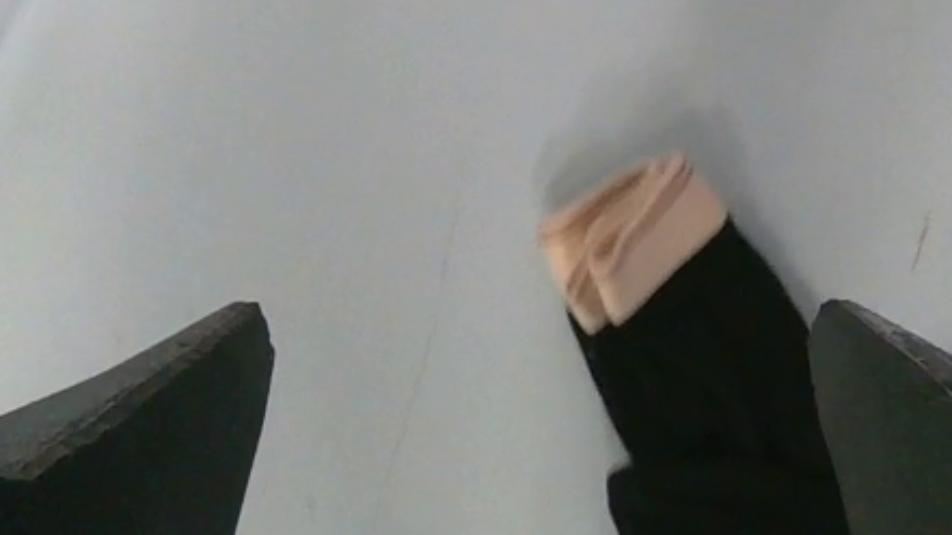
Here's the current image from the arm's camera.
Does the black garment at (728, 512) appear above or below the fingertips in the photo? below
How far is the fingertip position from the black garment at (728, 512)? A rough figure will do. 24 cm
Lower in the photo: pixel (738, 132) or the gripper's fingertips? the gripper's fingertips
